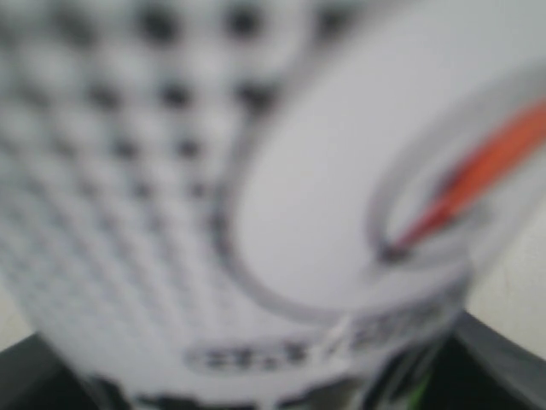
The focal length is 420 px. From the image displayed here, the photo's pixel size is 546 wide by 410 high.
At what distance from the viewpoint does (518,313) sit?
141 millimetres

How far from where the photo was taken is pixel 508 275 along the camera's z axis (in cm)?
15.0

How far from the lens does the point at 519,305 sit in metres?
0.143

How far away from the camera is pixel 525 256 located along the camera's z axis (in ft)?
0.502

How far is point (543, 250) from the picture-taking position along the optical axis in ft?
0.503

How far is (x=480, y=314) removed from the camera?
143 mm

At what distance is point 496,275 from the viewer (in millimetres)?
150
